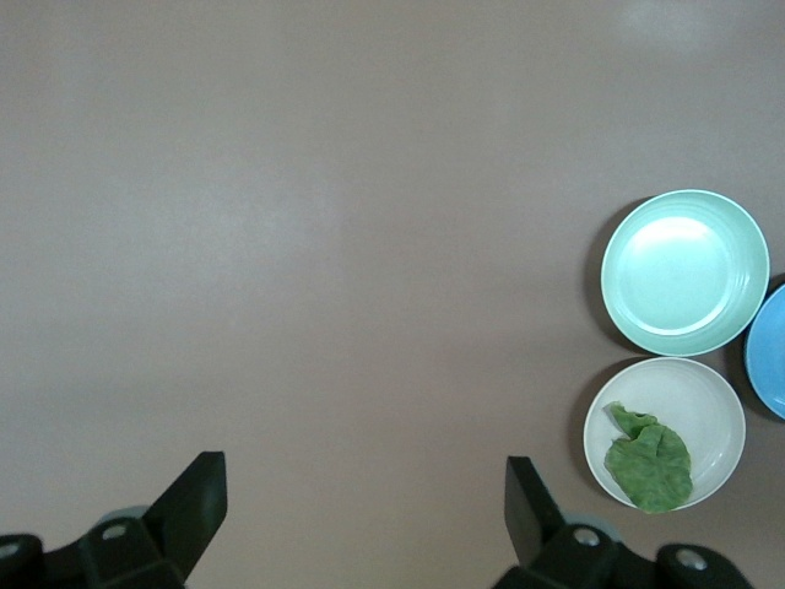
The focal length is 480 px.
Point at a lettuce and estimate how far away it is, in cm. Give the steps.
Pixel: (651, 460)
Endpoints: (608, 406), (682, 506)
Size in the image = √((682 - 608)² + (506 - 406)²) = 124 px
Physical size ≈ 15.4 cm
Depth = focal length · physical size / size in the image = 480 · 15.4 / 124 = 59.6 cm
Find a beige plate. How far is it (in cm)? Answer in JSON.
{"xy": [704, 399], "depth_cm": 59.1}
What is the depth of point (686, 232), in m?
0.571
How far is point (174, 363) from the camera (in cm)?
60.8
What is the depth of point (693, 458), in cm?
60.2
